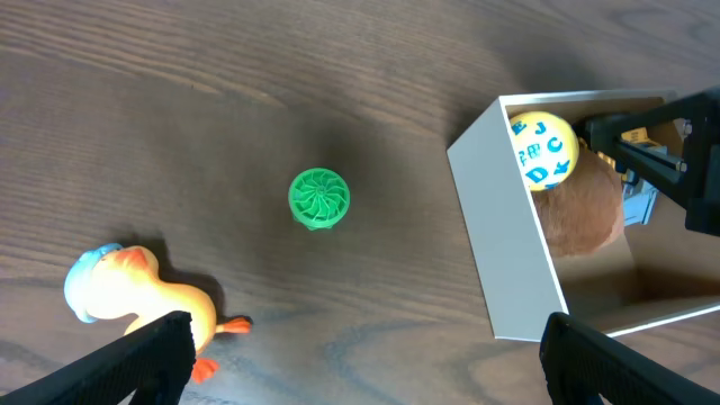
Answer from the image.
<question>Between the yellow duck and the image centre, which has the smaller pixel x-coordinate, the centre or the object?</question>
<answer>The object</answer>
<question>Suppose the robot wants the box at (644, 285) dead centre in its view. Should it rotate the camera right or left?</question>
<answer>Right</answer>
<question>Suppose a robot drags the yellow duck a little to the left. Relative to the image, is that away from the centre or toward the centre?</question>
<answer>Away from the centre</answer>
